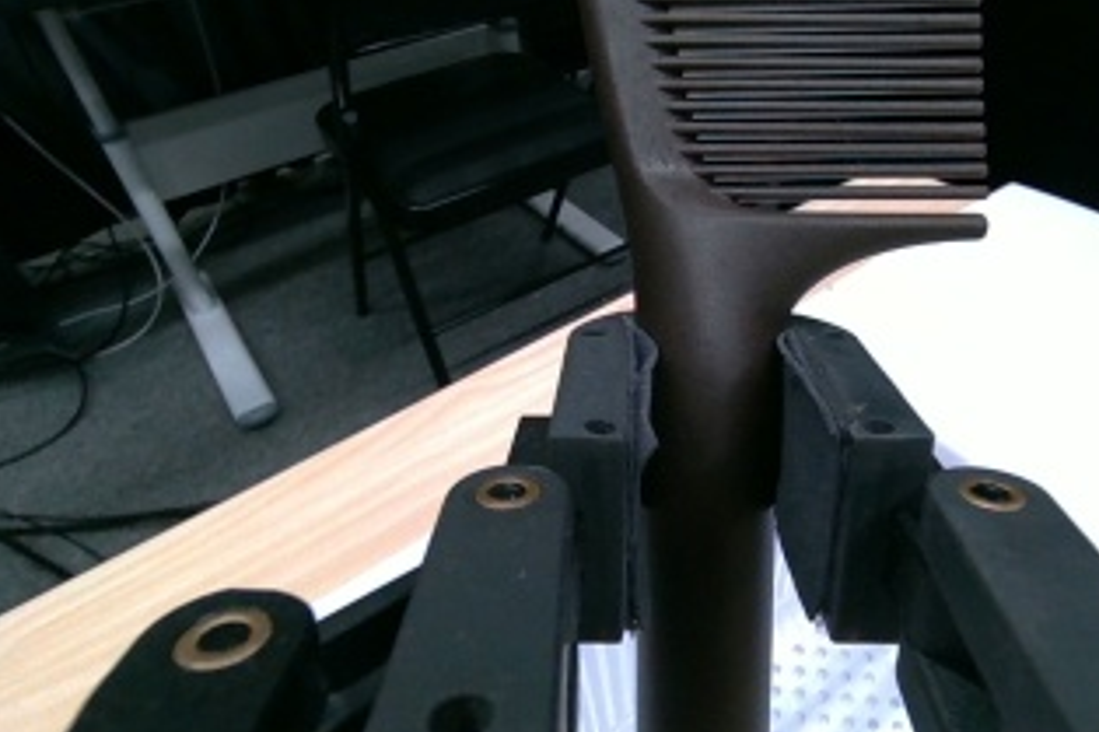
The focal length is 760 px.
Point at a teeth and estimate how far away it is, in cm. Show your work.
Position in the image: (820, 85)
Edges: (659, 86), (978, 76)
Span in pixels = sqrt((978 - 659)**2 + (86 - 76)**2) = 319 px
Real span ~ 4.3 cm
Distance = focal length * real span / span in pixels = 760 * 4.3 / 319 = 10.2 cm
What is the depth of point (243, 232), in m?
1.773
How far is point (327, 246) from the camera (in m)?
1.714
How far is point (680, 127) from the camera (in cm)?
10.2
